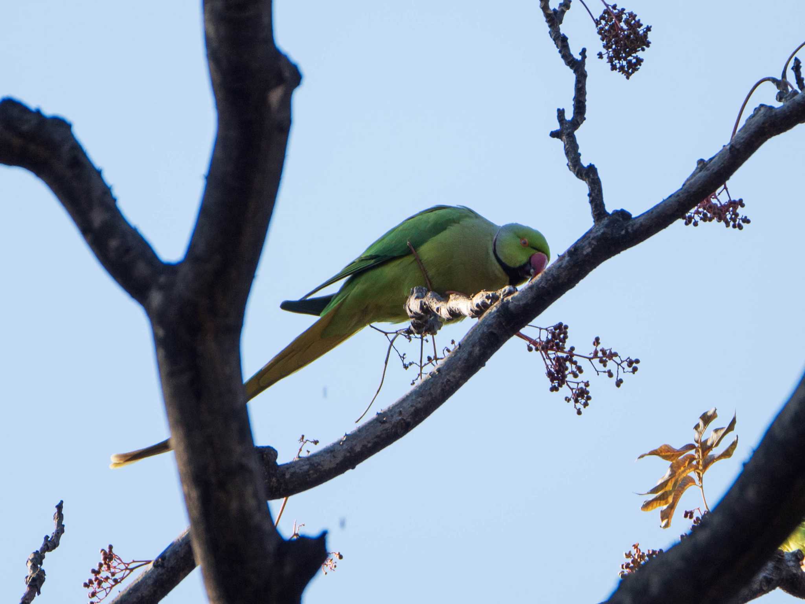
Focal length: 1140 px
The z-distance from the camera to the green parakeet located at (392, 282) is 912 millimetres.
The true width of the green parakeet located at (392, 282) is 67 millimetres.
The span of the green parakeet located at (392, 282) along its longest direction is 380 millimetres.
